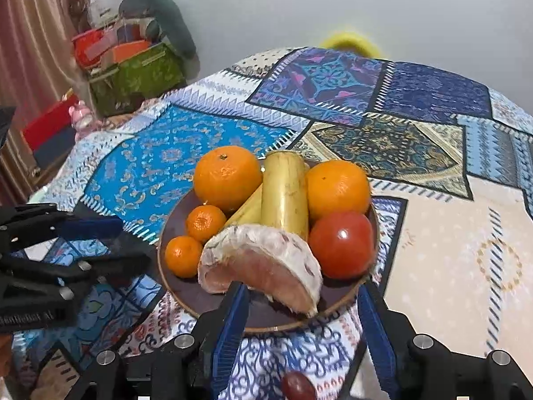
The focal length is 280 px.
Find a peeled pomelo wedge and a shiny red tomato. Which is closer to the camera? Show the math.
Peeled pomelo wedge: pixel (265, 267), depth ≈ 15.7 cm
Shiny red tomato: pixel (343, 245), depth ≈ 17.9 cm
Depths: 15.7 < 17.9
Answer: peeled pomelo wedge
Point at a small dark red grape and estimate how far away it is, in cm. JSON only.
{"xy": [298, 390], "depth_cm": 15.1}
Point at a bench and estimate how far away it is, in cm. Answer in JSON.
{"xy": [464, 249], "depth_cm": 22.2}
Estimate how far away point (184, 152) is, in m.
0.35
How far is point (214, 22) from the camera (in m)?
1.14
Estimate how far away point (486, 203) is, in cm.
25.9
